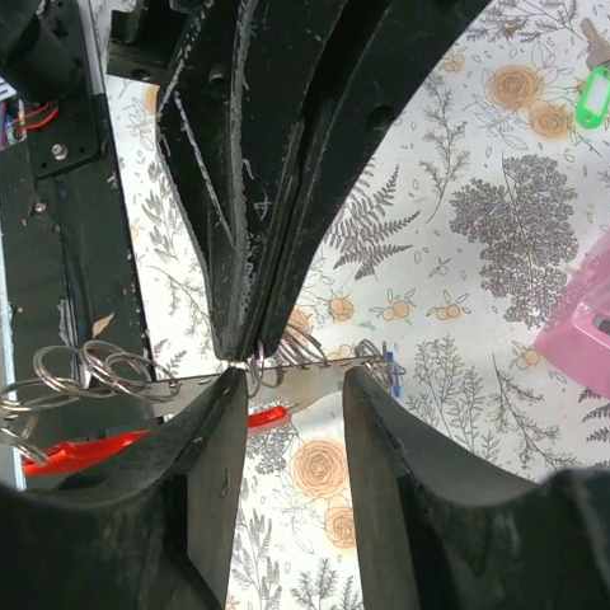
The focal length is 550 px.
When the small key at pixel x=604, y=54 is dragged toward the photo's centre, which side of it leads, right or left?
Left.
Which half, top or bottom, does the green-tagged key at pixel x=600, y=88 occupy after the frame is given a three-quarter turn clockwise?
Top.
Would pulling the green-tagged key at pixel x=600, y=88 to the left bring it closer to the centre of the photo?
Yes.
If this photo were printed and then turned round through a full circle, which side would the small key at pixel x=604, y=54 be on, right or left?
Right.
